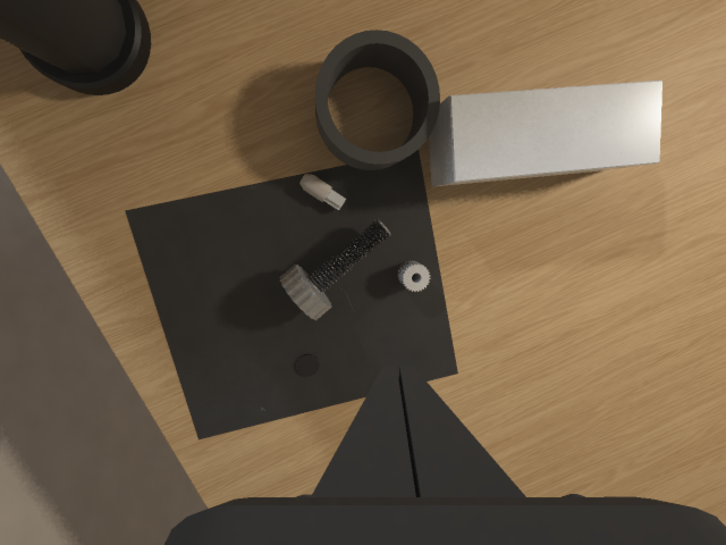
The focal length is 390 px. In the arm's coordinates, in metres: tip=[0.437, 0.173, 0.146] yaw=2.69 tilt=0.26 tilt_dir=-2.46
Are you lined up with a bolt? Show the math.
Bolt: pixel (329, 273)
Where the gripper would land: (345, 265)
Error right in the picture ≈ -0.013 m
Error up in the picture ≈ -0.005 m
Picture right, in the arm's axes = (cos(yaw), sin(yaw)) = (cos(2.69), sin(2.69)) = (-0.900, 0.436)
Picture up, in the arm's axes = (-sin(yaw), cos(yaw)) = (-0.436, -0.900)
Move = error right · picture right + error up · picture up = -0.013 · (-0.900, 0.436) + (-0.005) · (-0.436, -0.900) = (0.014, -0.001) m
Target = tip + move = (0.437, 0.173) + (0.014, -0.001) = (0.451, 0.172) m
Distance to move = √(0.014² + (-0.001)²) = 0.014 m
Lined up (within 0.02 m)? 0.014 < 0.02, so yes
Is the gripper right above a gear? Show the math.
Gear: pixel (418, 278)
Where the gripper would land: (345, 265)
Error right in the picture ≈ 0.067 m
Error up in the picture ≈ -0.015 m
Picture right, in the arm's axes = (cos(yaw), sin(yaw)) = (cos(2.69), sin(2.69)) = (-0.900, 0.436)
Picture up, in the arm's axes = (-sin(yaw), cos(yaw)) = (-0.436, -0.900)
Move = error right · picture right + error up · picture up = 0.067 · (-0.900, 0.436) + (-0.015) · (-0.436, -0.900) = (-0.054, 0.043) m
Target = tip + move = (0.437, 0.173) + (-0.054, 0.043) = (0.383, 0.216) m
Distance to move = √((-0.054)² + 0.043²) = 0.069 m
Lined up (within 0.02 m)? 0.069 ≥ 0.02, so no
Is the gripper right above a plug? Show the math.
Plug: pixel (321, 191)
Where the gripper would land: (345, 265)
Error right in the picture ≈ -0.018 m
Error up in the picture ≈ 0.061 m
Picture right, in the arm's axes = (cos(yaw), sin(yaw)) = (cos(2.69), sin(2.69)) = (-0.900, 0.436)
Picture up, in the arm's axes = (-sin(yaw), cos(yaw)) = (-0.436, -0.900)
Move = error right · picture right + error up · picture up = -0.018 · (-0.900, 0.436) + 0.061 · (-0.436, -0.900) = (-0.010, -0.063) m
Target = tip + move = (0.437, 0.173) + (-0.010, -0.063) = (0.427, 0.110) m
Distance to move = √((-0.010)² + (-0.063)²) = 0.064 m
Lined up (within 0.02 m)? 0.064 ≥ 0.02, so no
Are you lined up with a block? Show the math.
Block: pixel (546, 132)
Where the gripper would land: (345, 265)
Error right in the picture ≈ 0.152 m
Error up in the picture ≈ 0.104 m
Picture right, in the arm's axes = (cos(yaw), sin(yaw)) = (cos(2.69), sin(2.69)) = (-0.900, 0.436)
Picture up, in the arm's axes = (-sin(yaw), cos(yaw)) = (-0.436, -0.900)
Move = error right · picture right + error up · picture up = 0.152 · (-0.900, 0.436) + 0.104 · (-0.436, -0.900) = (-0.182, -0.027) m
Target = tip + move = (0.437, 0.173) + (-0.182, -0.027) = (0.255, 0.146) m
Distance to move = √((-0.182)² + (-0.027)²) = 0.184 m
Lined up (within 0.02 m)? 0.184 ≥ 0.02, so no
